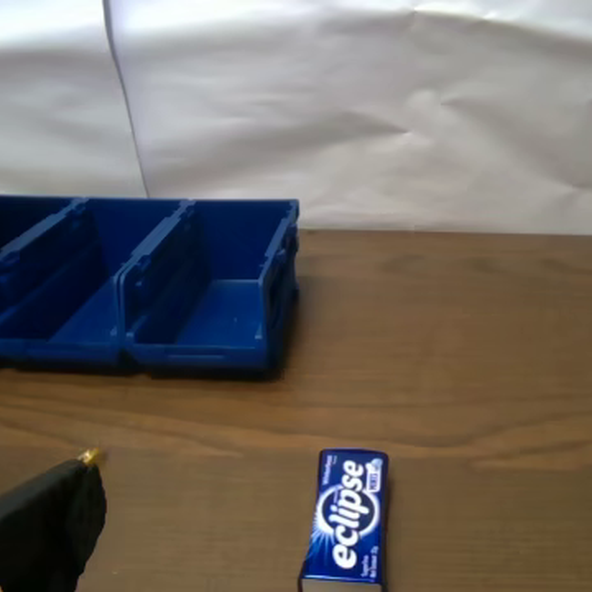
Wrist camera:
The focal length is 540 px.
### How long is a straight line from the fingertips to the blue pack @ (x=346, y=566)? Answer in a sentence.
Measured from the fingertips, the blue pack @ (x=346, y=566) is 15.6 cm away.

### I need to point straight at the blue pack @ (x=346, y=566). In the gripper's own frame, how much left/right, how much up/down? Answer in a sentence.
In the gripper's own frame, pointing the fingers straight at the blue pack @ (x=346, y=566) calls for a shift of 0.7 cm to the left and 13.6 cm down.

